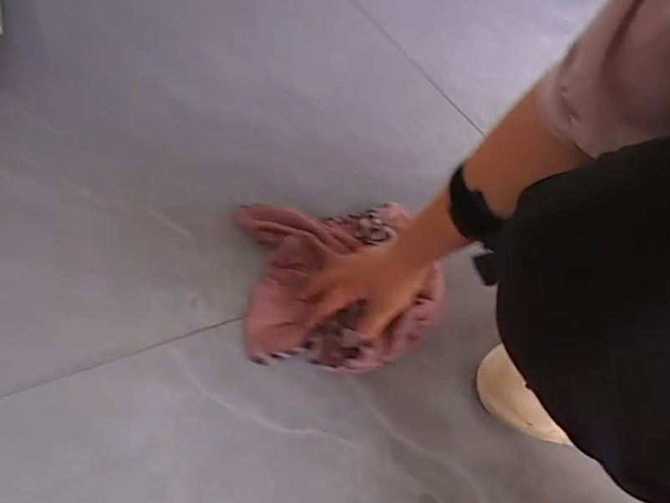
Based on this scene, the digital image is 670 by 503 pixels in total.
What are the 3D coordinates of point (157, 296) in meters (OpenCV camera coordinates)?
(-0.203, 0.051, 0.579)

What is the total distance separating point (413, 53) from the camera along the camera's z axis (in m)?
0.914

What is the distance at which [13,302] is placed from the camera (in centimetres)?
53.9

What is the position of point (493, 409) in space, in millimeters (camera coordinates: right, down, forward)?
(158, 158, 508)

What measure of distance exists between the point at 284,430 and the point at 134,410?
14.8 centimetres

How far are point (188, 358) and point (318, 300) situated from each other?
0.151 m

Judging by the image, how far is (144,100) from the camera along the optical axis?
32.08 inches

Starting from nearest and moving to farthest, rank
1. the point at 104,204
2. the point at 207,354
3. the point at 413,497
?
the point at 413,497 < the point at 207,354 < the point at 104,204

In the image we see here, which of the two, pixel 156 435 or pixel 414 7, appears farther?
pixel 414 7

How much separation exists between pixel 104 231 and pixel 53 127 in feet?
0.893

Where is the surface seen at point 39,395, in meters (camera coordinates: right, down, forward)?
(-0.295, 0.144, 0.507)

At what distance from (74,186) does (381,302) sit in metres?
0.470

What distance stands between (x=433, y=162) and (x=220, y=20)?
1.542 ft

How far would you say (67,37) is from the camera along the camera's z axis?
82.0cm

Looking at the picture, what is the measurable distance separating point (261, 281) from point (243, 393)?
0.133 m

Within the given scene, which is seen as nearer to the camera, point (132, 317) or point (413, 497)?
point (413, 497)

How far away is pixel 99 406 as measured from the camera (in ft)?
1.620

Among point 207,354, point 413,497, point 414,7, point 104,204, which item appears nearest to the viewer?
point 413,497

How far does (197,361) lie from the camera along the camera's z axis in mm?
530

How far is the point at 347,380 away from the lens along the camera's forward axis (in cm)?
52.0

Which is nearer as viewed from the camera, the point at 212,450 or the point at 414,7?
the point at 212,450

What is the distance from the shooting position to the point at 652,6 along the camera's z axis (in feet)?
0.836

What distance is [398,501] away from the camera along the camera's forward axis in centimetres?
44.9
